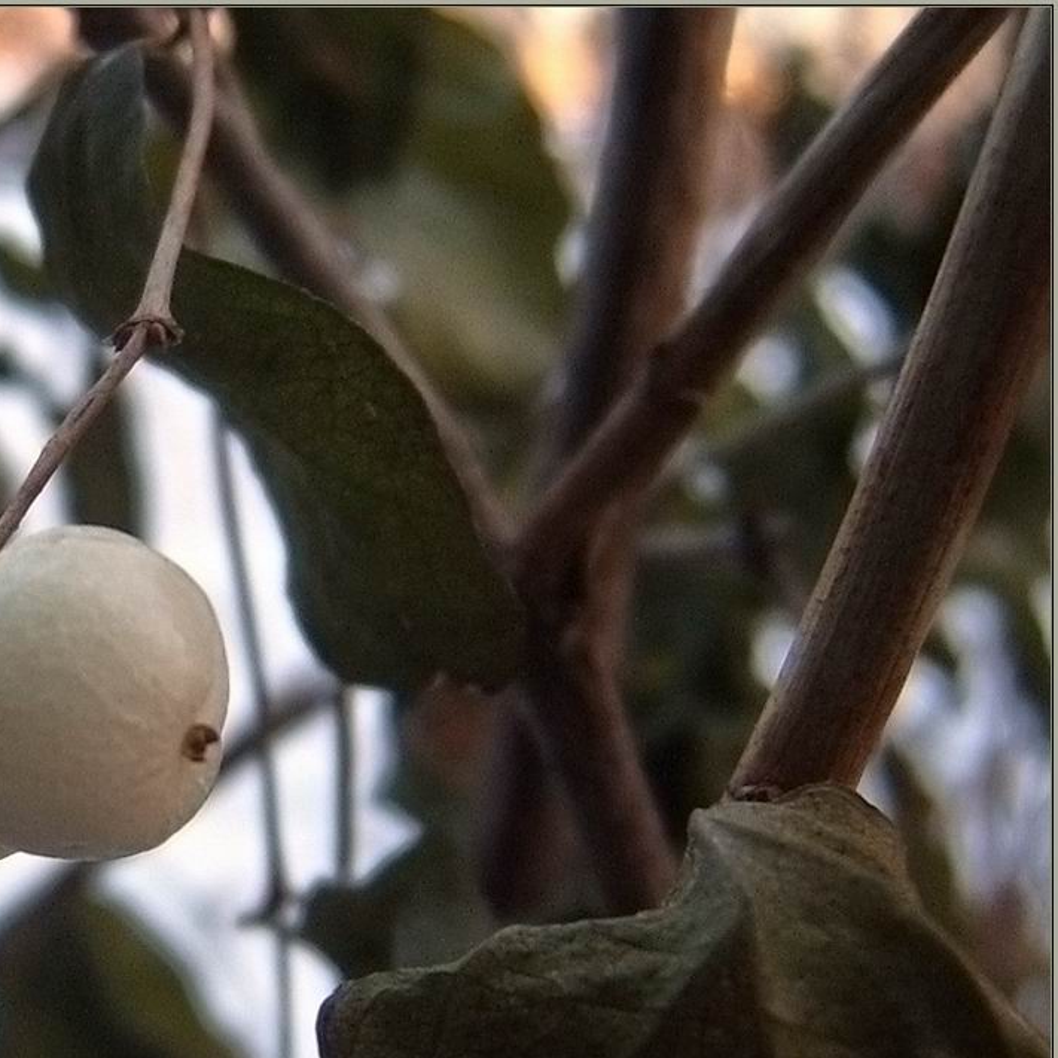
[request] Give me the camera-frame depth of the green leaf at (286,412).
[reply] 10.3cm
